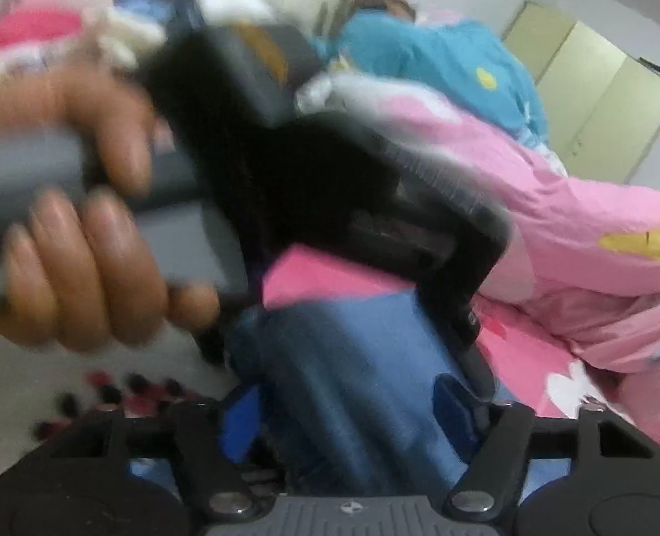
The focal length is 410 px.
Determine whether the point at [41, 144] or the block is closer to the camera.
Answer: Can't see any block.
